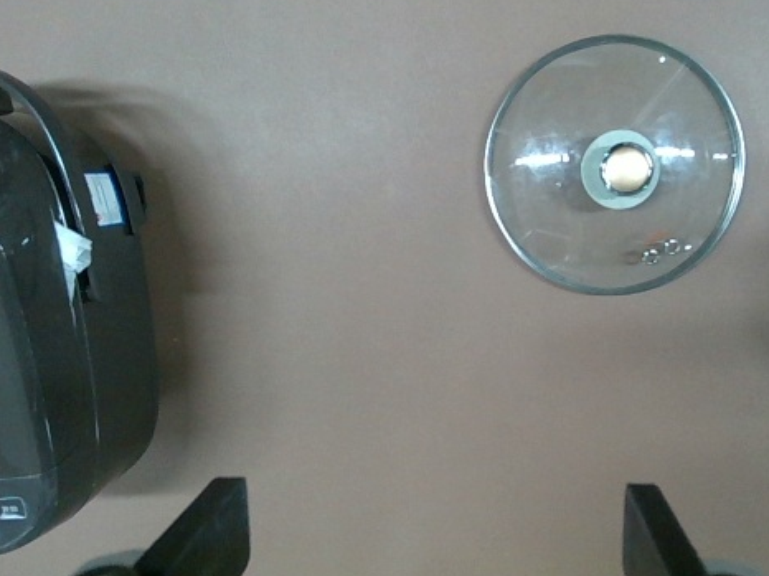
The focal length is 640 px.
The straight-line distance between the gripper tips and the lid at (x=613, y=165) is 43.1 cm.
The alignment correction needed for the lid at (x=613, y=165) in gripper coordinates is 12.5 cm to the right and 12.2 cm up.
